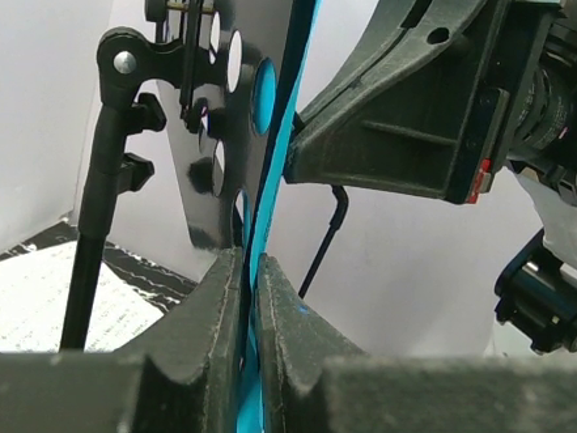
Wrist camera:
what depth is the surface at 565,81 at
29.2 cm
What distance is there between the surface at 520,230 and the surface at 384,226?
21.3 cm
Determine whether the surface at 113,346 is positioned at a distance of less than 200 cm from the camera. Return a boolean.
true
